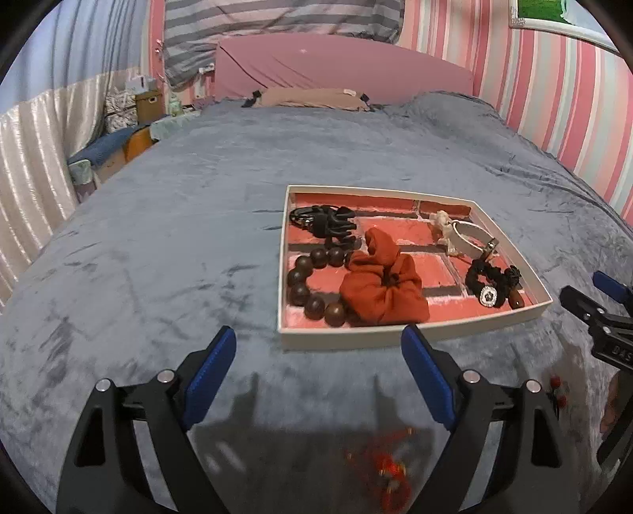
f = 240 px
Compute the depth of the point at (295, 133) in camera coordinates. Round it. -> 70 centimeters
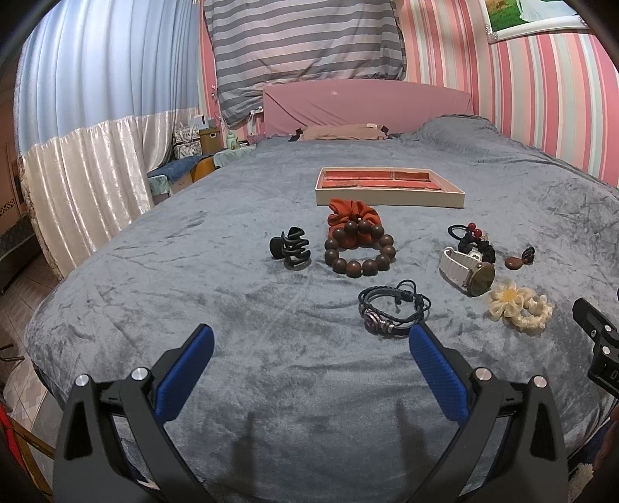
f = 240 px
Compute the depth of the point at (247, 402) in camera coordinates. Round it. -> 15 centimeters
